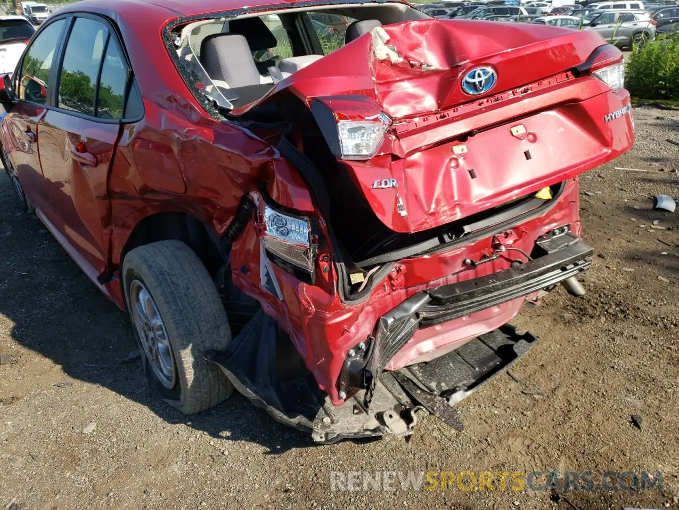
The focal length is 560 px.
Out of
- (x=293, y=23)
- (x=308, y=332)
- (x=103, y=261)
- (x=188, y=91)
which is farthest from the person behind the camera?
(x=293, y=23)

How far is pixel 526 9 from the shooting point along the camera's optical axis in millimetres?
26271

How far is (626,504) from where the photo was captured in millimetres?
2178

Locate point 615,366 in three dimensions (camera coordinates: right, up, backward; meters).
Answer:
(1.46, -0.59, -2.94)

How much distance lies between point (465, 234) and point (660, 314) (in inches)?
69.8

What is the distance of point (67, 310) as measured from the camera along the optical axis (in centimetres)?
381

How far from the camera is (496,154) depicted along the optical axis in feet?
7.02

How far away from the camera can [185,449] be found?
8.49ft

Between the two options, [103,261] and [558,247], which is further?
[103,261]

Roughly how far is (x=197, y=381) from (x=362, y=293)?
3.28ft

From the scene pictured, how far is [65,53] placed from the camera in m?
3.42

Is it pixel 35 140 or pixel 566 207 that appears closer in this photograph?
pixel 566 207

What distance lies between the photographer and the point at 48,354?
3.36 m

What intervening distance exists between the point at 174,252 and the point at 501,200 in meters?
1.52

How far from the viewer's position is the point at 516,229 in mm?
2568

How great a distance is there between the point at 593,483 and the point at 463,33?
6.17ft

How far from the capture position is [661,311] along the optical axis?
11.1 feet

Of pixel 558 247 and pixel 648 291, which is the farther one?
pixel 648 291

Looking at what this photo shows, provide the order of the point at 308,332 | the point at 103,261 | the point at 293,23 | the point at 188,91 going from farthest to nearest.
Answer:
the point at 293,23 → the point at 103,261 → the point at 188,91 → the point at 308,332

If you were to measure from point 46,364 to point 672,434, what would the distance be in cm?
331

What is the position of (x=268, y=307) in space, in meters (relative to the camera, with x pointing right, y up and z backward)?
(-0.29, -0.21, -2.26)

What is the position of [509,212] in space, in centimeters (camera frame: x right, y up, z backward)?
(77, 19, -250)

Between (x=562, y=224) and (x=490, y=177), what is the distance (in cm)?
88
